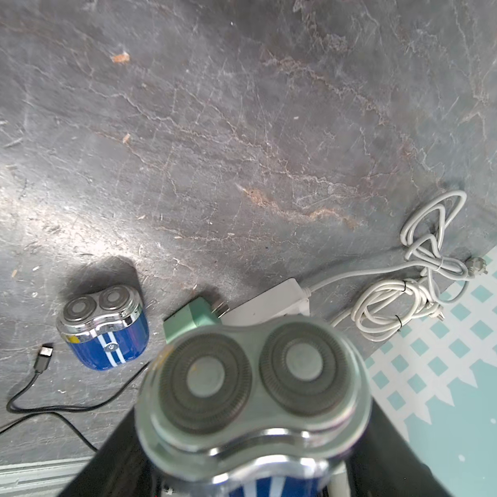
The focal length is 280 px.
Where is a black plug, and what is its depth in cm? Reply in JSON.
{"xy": [44, 356], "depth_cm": 22.4}
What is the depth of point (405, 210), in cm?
35.5
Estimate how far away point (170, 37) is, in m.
0.148
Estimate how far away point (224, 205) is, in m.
0.226
